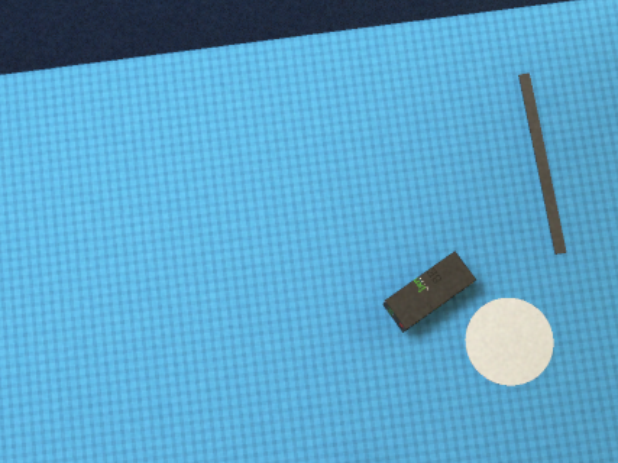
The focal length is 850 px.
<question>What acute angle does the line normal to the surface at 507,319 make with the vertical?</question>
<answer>0°.</answer>
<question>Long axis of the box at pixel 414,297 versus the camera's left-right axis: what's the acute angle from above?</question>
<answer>35°.</answer>
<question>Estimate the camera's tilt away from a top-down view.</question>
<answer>11°.</answer>
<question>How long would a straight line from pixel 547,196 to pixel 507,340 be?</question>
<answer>18.1 cm.</answer>
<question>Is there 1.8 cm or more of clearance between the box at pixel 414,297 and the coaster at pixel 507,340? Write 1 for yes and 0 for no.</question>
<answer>1</answer>
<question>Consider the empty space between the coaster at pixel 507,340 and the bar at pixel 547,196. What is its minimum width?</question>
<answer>6.7 cm.</answer>
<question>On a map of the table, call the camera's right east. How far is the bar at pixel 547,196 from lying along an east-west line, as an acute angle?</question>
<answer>81°.</answer>
